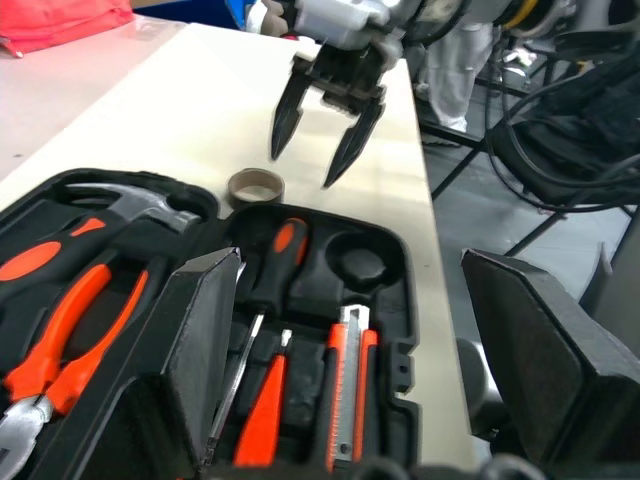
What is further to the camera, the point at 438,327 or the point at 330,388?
the point at 438,327

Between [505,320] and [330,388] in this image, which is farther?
[330,388]

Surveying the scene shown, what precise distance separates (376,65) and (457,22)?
6.9 centimetres

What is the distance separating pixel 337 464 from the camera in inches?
7.11

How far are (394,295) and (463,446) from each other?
0.092 m

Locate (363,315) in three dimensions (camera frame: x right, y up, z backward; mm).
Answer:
(27, -46, -245)

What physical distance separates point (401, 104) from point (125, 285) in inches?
17.04

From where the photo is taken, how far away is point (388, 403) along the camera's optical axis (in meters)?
0.200

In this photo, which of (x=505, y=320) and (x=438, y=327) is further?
(x=438, y=327)

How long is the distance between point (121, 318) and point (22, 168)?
212mm

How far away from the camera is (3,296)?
0.680ft

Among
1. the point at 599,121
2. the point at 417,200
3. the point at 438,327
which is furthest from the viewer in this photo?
the point at 599,121

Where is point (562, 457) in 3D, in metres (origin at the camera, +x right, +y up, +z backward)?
(0.041, -0.036, -0.066)

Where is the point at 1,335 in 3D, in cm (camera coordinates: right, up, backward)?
(-15.8, -4.7, -19.3)

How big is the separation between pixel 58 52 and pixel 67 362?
504mm

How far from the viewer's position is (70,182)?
0.941 ft

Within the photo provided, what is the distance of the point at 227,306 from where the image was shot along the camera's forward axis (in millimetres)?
93

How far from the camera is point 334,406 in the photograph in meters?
0.197

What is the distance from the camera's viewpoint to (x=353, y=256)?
0.942 ft

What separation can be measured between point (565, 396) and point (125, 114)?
18.12 inches

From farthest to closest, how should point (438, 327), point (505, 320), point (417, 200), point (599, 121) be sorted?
point (599, 121) → point (417, 200) → point (438, 327) → point (505, 320)

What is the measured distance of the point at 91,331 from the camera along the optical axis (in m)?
0.208

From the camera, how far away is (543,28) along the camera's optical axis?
289mm
